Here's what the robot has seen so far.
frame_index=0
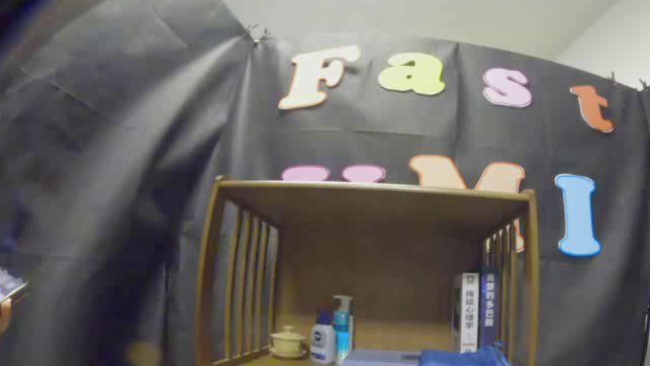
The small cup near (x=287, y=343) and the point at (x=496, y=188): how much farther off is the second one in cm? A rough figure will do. It's 24 centimetres farther away.
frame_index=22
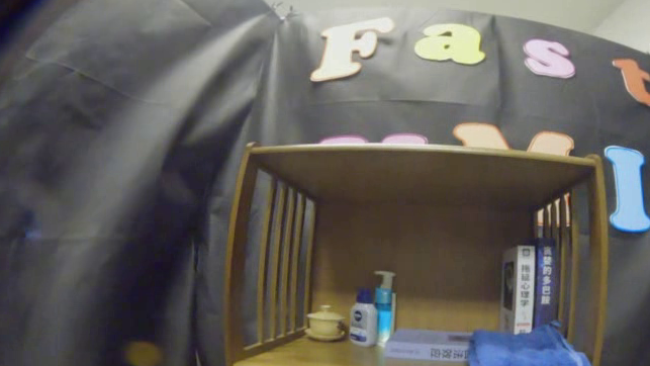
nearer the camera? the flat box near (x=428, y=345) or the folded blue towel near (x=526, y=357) Looks like the folded blue towel.
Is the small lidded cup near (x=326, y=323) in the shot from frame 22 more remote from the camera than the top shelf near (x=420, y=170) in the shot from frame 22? Yes
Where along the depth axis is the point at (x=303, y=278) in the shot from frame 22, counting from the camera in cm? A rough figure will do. The point at (x=303, y=278) in the shot from frame 22 sits about 77 centimetres away.
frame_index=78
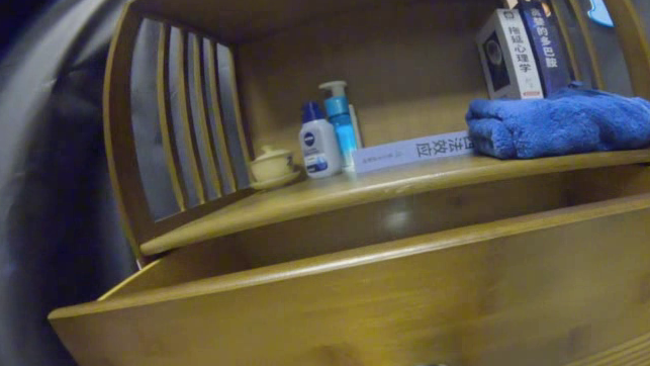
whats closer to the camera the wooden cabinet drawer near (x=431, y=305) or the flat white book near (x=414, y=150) The wooden cabinet drawer is the nearer one.
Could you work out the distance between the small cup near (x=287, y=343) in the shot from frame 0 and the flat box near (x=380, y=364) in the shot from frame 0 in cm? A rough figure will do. It comes to 23 centimetres.
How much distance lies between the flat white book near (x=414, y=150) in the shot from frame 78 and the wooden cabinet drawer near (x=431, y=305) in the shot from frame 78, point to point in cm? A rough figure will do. Roughly 34 centimetres.
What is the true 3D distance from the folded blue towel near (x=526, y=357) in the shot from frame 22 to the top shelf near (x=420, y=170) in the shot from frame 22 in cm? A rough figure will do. Around 38 centimetres.
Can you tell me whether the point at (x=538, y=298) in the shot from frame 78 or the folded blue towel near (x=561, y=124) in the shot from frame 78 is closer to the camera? The point at (x=538, y=298) in the shot from frame 78 is the nearer one.
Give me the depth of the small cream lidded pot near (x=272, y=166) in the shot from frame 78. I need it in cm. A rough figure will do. Its depth is about 55 centimetres.
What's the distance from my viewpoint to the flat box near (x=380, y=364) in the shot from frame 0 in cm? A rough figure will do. I'd say 56 centimetres.
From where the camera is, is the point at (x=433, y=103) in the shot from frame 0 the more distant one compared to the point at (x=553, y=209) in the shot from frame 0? Yes
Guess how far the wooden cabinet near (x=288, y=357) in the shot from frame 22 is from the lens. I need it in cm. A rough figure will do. Estimated at 51 centimetres.
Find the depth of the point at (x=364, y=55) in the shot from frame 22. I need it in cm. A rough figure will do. Its depth is about 113 centimetres.
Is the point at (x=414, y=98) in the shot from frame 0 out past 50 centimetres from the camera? Yes
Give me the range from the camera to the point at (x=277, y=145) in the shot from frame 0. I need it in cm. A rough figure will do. It's about 114 centimetres away.
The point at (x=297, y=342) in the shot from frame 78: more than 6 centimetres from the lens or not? Yes
